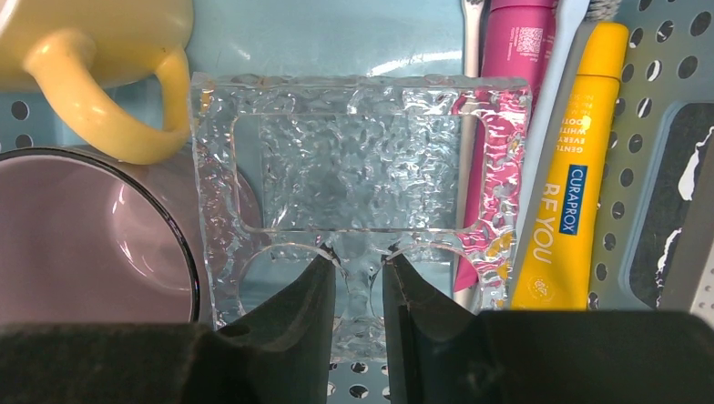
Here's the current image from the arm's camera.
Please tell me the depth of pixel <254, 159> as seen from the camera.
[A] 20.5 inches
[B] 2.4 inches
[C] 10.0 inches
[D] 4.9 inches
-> D
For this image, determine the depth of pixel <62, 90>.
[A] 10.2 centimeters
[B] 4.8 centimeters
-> A
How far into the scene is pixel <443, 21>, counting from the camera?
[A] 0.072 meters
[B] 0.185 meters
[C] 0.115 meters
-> B
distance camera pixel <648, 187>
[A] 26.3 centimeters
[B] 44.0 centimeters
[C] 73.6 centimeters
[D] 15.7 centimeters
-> D
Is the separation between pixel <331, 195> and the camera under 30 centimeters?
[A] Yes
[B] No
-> A
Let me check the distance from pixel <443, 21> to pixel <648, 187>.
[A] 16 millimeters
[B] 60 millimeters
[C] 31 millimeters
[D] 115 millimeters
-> D
